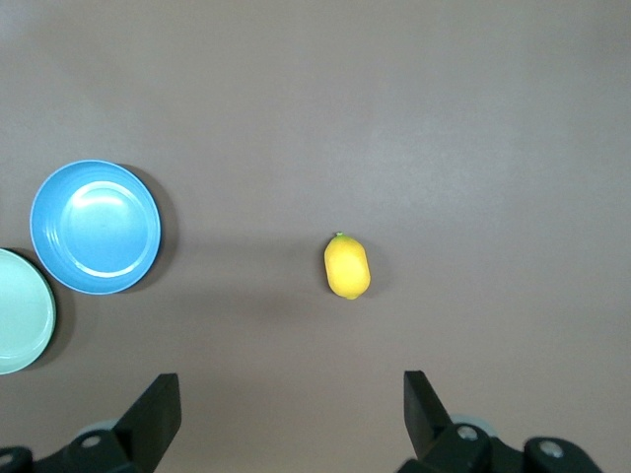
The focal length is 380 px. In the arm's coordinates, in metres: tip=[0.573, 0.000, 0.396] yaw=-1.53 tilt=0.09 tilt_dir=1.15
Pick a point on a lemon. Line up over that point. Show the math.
Lemon: pixel (345, 253)
Spot straight below the gripper: (328, 263)
Gap right in the image: about 0.022 m
Gap up in the image: about 0.013 m
Image right, in the arm's axes = (cos(yaw), sin(yaw)) = (cos(-1.53), sin(-1.53)) = (0.041, -0.999)
Image up, in the arm's axes = (-sin(yaw), cos(yaw)) = (0.999, 0.041)
Move = gap right * image right + gap up * image up = 0.022 * (0.041, -0.999) + 0.013 * (0.999, 0.041) = (0.014, -0.021) m
New position = tip + move = (0.573, 0.000) + (0.014, -0.021) = (0.587, -0.021) m
Distance to move = sqrt(0.014^2 + (-0.021)^2) = 0.025 m
Already lined up (within 0.02 m)? 0.025 >= 0.02, so no
